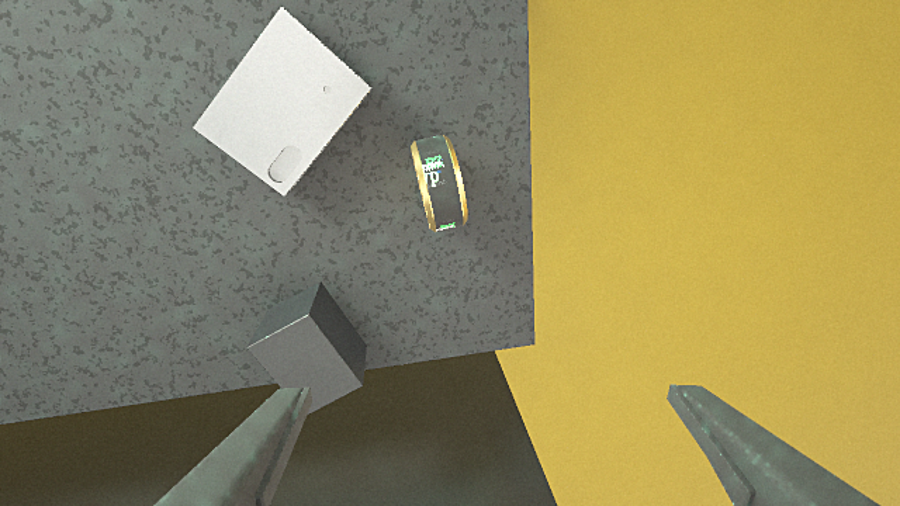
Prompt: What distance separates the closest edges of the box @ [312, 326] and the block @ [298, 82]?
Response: 10.0cm.

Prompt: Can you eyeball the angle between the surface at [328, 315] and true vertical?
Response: 0°.

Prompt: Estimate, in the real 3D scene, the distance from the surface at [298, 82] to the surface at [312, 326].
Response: 21.5cm.

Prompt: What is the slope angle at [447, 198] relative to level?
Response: 7°.

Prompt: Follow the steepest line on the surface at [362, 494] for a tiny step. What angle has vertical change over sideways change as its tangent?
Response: 90°.

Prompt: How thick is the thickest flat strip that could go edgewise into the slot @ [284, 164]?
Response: 1.8cm.

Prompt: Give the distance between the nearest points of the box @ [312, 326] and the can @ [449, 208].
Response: 13.3cm.

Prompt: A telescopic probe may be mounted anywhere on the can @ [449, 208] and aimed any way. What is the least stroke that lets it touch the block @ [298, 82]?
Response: 5.7cm.

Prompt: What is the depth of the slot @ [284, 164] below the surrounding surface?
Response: 0.6cm.

